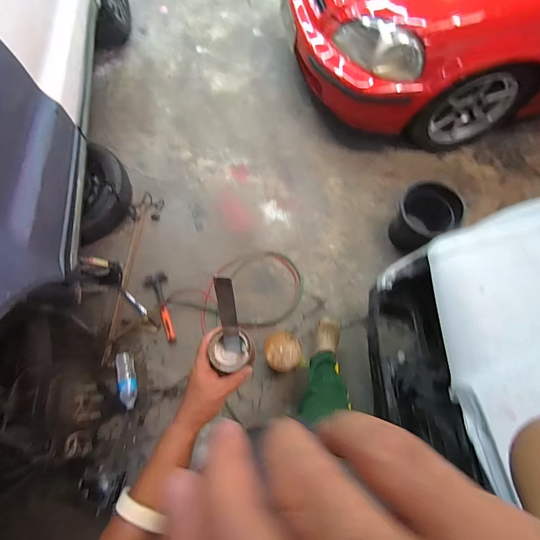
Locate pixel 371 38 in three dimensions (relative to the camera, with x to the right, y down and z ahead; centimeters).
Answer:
(53.1, -122.6, 158.9)

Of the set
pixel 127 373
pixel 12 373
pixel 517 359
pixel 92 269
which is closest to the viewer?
pixel 517 359

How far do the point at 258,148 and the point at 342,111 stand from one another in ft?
1.912

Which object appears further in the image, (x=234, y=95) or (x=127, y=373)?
(x=234, y=95)

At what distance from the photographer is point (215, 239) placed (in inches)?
67.84

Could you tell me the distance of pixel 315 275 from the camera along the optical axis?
1677 mm

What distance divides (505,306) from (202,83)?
2.293m

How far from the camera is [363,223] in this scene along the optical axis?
176.5cm

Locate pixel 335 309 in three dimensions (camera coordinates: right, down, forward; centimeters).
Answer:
(34.3, 20.9, 157.8)

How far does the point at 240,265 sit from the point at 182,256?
36.1cm

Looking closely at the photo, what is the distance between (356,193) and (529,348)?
1.288m

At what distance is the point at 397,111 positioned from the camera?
5.788 ft

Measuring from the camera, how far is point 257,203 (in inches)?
68.26

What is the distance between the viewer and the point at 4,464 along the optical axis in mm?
980

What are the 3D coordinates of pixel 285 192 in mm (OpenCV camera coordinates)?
(89, -477, 1806)

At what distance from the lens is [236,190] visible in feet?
5.918

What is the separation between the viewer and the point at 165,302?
5.020ft

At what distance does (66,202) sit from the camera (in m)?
1.084

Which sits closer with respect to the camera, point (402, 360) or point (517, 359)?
point (517, 359)

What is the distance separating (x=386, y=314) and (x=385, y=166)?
4.117 feet

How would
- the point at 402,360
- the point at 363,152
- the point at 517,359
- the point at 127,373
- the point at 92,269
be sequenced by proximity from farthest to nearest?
1. the point at 363,152
2. the point at 92,269
3. the point at 127,373
4. the point at 402,360
5. the point at 517,359

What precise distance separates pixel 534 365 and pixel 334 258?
1.038m

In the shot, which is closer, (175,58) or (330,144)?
(330,144)
